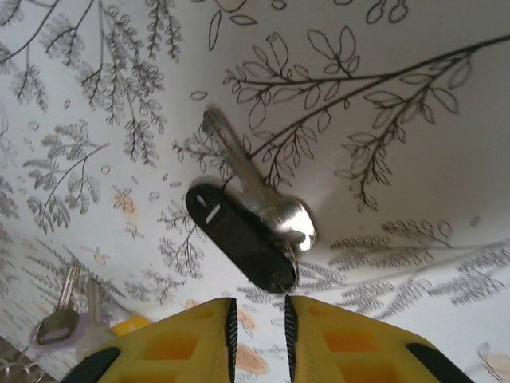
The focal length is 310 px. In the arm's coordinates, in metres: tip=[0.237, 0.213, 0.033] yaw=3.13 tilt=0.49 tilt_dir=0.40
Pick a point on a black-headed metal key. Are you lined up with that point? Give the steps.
Black-headed metal key: pixel (239, 235)
Going straight down, the gripper lands at: (284, 265)
Offset right in the image ≈ -0.017 m
Offset up in the image ≈ 0.008 m
Image right, in the arm's axes = (cos(yaw), sin(yaw)) = (cos(3.13), sin(3.13)) = (-1.000, 0.012)
Image up, in the arm's axes = (-sin(yaw), cos(yaw)) = (-0.012, -1.000)
Move = offset right × image right + offset up × image up = -0.017 × (-1.000, 0.012) + 0.008 × (-0.012, -1.000) = (0.017, -0.008) m
Target = tip + move = (0.237, 0.213) + (0.017, -0.008) = (0.254, 0.205) m
Length of the move = √(0.017² + (-0.008)²) = 0.019 m
Lined up (within 0.02 m)? 0.019 < 0.02, so yes
